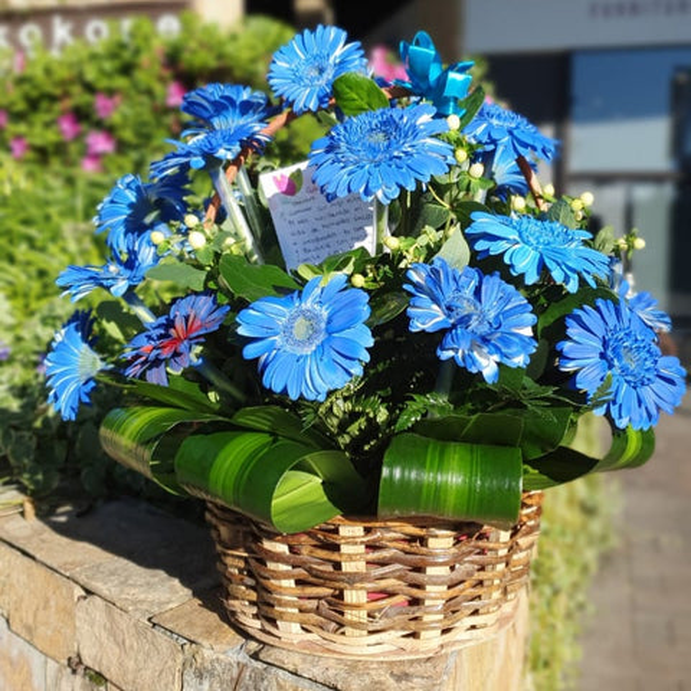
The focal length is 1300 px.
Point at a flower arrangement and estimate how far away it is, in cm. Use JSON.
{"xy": [362, 303], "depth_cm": 88.6}
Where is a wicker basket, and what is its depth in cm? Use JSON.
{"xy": [375, 582], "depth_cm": 93.7}
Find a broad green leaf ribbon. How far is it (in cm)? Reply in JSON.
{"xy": [269, 478], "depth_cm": 89.0}
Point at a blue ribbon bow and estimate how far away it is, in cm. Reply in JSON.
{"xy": [435, 75], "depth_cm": 102.3}
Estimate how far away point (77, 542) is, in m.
1.251
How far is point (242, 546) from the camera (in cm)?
98.0
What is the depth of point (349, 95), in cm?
101.2
